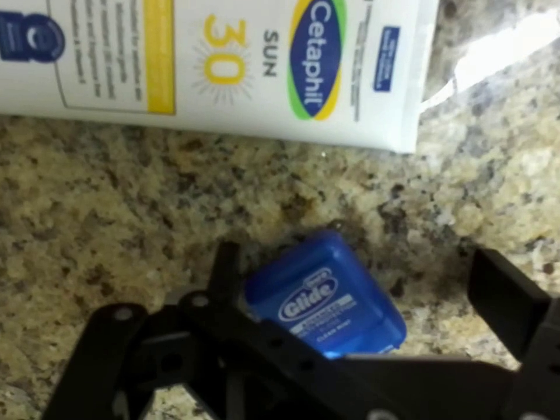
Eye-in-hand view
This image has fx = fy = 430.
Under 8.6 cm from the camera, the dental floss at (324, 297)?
No.
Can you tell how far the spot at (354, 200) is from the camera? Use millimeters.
Around 152 mm.
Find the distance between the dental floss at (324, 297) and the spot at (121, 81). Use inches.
Approximately 3.6 in.
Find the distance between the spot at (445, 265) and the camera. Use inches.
Its depth is about 6.4 in.
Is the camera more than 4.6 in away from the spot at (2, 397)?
Yes.
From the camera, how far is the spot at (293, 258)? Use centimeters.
That's 14.7 cm.
